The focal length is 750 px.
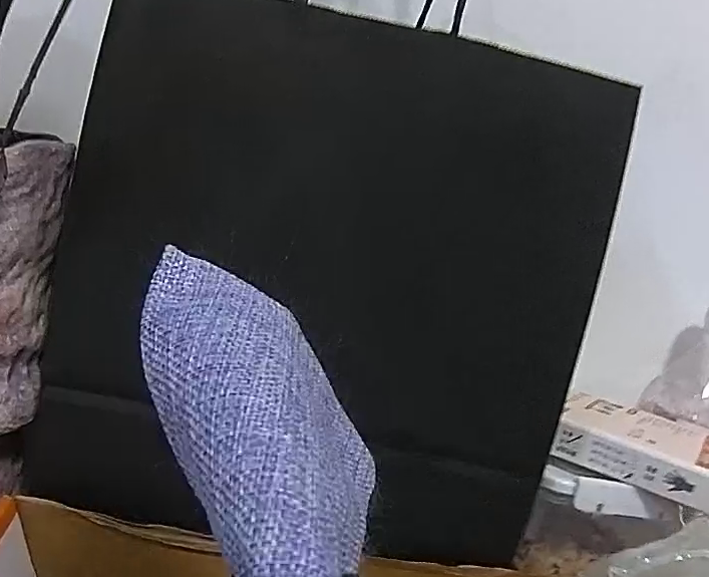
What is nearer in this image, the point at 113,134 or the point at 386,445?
the point at 113,134

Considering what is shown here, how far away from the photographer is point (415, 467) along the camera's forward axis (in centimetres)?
35.9

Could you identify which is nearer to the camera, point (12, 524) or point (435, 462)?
point (12, 524)

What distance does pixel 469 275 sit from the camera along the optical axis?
0.346 metres

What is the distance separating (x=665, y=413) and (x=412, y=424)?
0.219 m

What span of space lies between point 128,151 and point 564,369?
22.8 cm

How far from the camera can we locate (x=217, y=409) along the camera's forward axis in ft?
0.448

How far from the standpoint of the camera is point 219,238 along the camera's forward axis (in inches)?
13.23

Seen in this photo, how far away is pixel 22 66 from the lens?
407mm

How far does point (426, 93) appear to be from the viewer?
335 millimetres

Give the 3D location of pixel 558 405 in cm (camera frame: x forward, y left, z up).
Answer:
(35.7, -10.1, -5.6)

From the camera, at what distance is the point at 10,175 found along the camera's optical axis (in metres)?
0.316

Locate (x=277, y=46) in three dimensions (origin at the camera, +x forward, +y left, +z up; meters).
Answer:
(0.329, 0.033, 0.111)

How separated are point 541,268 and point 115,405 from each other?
8.31 inches

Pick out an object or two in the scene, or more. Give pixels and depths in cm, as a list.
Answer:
- purple woven pouch [273,481]: 12.6 cm

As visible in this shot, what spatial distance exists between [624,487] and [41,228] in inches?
12.88

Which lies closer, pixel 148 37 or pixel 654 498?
pixel 148 37

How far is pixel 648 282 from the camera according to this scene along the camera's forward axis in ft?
1.586
